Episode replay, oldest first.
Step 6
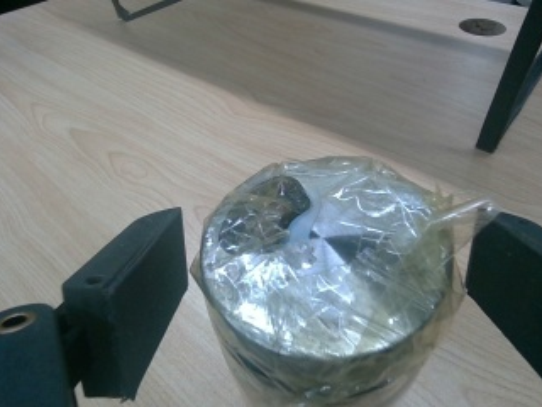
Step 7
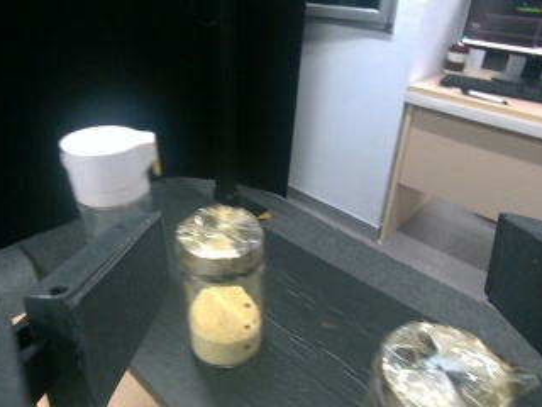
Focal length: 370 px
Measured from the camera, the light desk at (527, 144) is 122 centimeters away.
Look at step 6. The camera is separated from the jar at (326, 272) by 8 centimeters.
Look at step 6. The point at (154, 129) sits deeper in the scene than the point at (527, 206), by 13 centimeters.
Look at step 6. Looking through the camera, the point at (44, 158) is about 37 centimeters away.
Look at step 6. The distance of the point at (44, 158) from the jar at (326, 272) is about 37 centimeters.
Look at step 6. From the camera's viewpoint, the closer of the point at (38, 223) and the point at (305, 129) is the point at (38, 223).
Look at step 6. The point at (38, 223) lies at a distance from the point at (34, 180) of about 6 centimeters.
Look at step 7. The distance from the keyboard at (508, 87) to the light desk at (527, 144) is 32 centimeters.
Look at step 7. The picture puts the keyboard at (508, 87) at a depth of 140 centimeters.
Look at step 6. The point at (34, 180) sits 34 centimeters from the camera.
